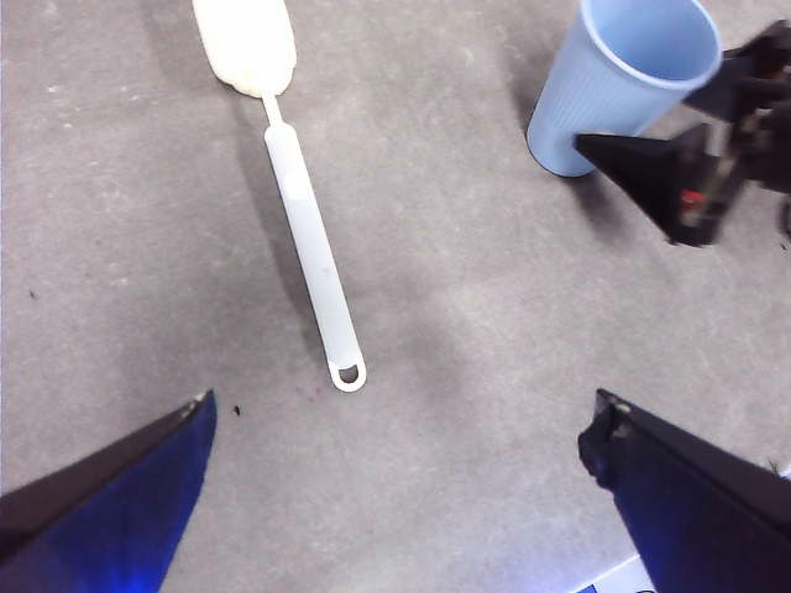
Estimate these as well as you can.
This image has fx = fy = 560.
From the middle of the image, which direction, left or right, should a sideways sweep go so that it reaches the border having never met the cup?
[A] right
[B] left

[B] left

To shift the view from the handle toward the cup, should the camera pan right or left?
[A] right
[B] left

[A] right

A curtain is raised over the photo from its bottom edge. Which of the cup or the handle gets covered first?
[A] the cup
[B] the handle

[B] the handle

